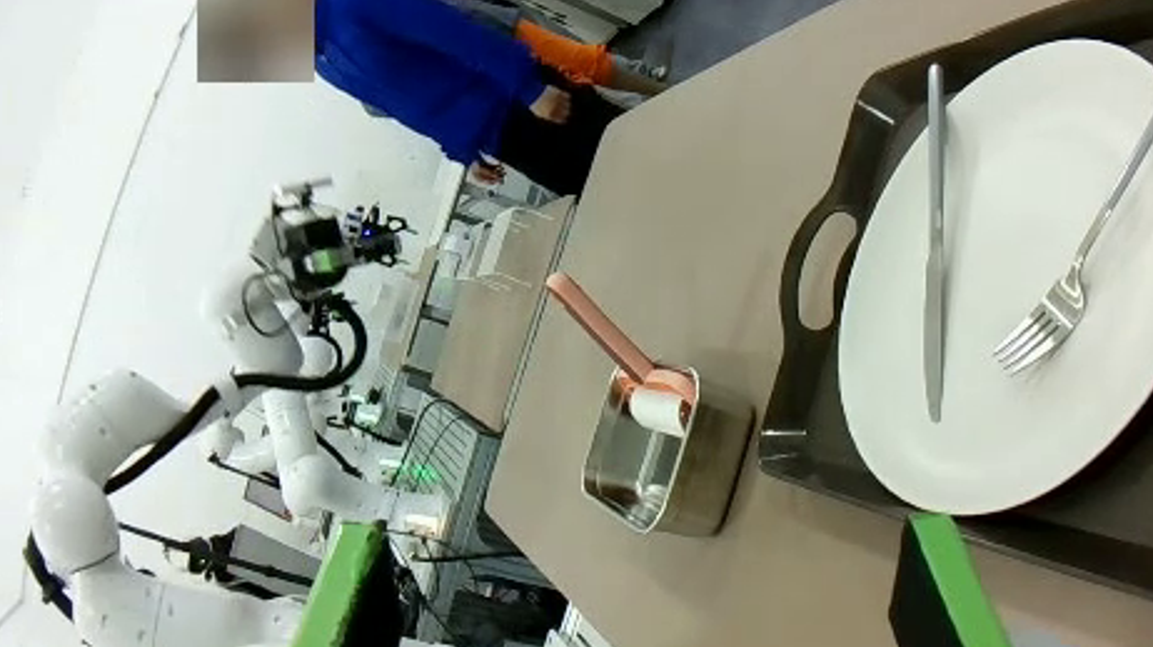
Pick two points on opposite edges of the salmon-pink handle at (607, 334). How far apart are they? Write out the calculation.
True size ≈ 10.7 cm
Opposite edges: (551, 278), (648, 375)
Apparent size = √((648 − 551)² + (375 − 278)²) = 137 px
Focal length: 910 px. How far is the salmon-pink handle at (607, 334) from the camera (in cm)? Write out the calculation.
Distance from the camera = focal length × true size / apparent size = 910 × 10.7 / 137 = 71.1 cm
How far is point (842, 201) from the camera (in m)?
0.62
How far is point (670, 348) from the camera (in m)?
0.85
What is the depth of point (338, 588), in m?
0.13
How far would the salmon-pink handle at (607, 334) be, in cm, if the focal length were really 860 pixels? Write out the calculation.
Distance from the camera = focal length × true size / apparent size = 860 × 10.7 / 137 = 67.2 cm
